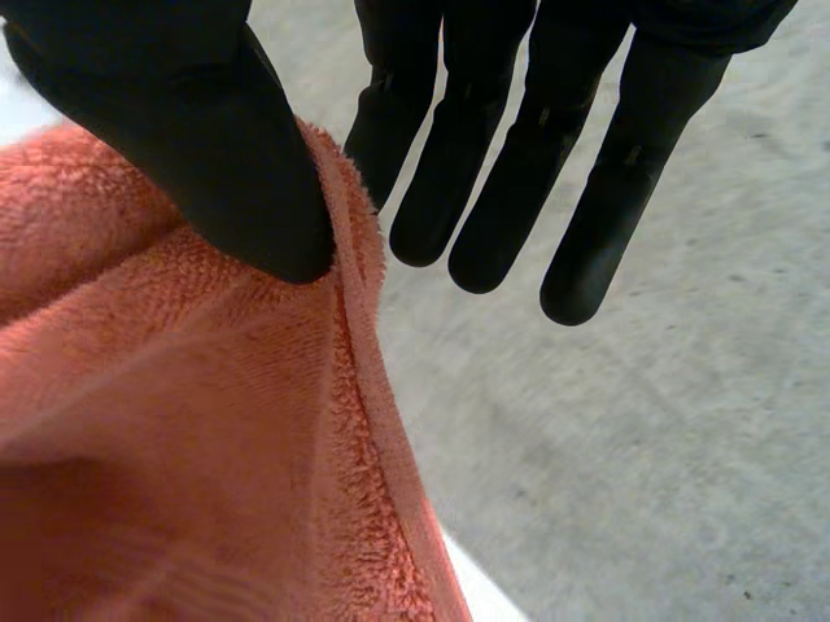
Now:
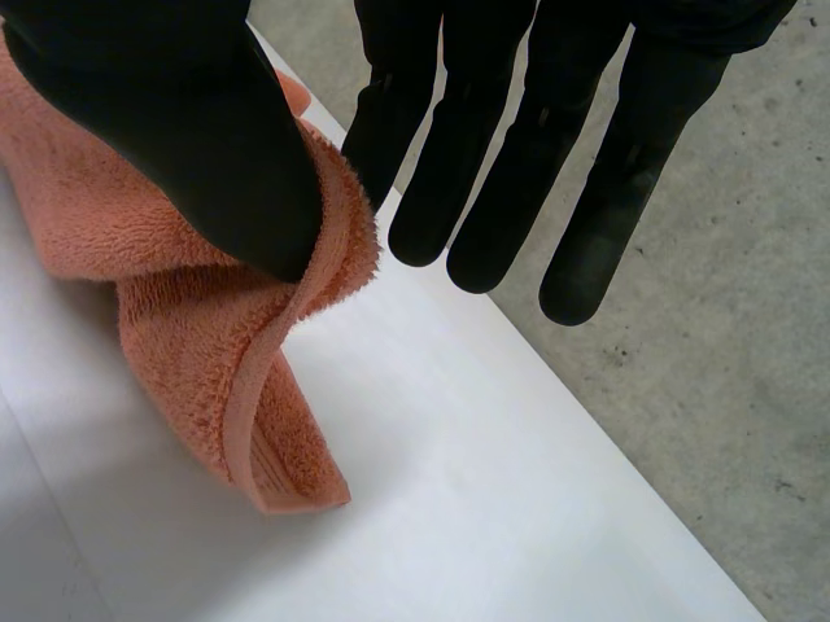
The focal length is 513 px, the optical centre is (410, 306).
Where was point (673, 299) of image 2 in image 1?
[423, 341]
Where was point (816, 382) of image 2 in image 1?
[534, 403]
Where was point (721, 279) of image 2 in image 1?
[456, 320]
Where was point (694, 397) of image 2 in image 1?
[447, 425]
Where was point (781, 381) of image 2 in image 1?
[509, 405]
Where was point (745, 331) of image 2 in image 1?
[478, 364]
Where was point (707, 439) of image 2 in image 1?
[461, 461]
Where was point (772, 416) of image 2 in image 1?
[506, 435]
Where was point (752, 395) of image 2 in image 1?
[490, 419]
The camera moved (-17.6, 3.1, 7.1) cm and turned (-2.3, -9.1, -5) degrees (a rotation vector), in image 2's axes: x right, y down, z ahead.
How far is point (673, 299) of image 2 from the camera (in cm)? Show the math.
In image 1: (423, 341)
Lens distortion: small
With the camera's turn undone = (423, 341) rotated by (2.3, 9.1, 5) degrees = (503, 325)
Parallax in x = 503 − 673 = -170 px
Pixels from centre = 503 − 410 = 93 px
Depth = (focal length × move right − pixels from centre × move ahead) ÷ parallax = (513 × (-17.6) − 93 × 7.1) ÷ (-170) = (-9028.8 − 660.3) ÷ (-170) = -9689.1 ÷ (-170) = 57.0 cm
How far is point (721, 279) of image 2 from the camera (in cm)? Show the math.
In image 1: (456, 320)
Lens distortion: small
With the camera's turn undone = (456, 320) rotated by (2.3, 9.1, 5) degrees = (539, 307)
Parallax in x = 539 − 721 = -182 px
Pixels from centre = 539 − 410 = 129 px
Depth = (focal length × move right − pixels from centre × move ahead) ÷ parallax = (513 × (-17.6) − 129 × 7.1) ÷ (-182) = (-9028.8 − 915.9) ÷ (-182) = -9944.7 ÷ (-182) = 54.6 cm
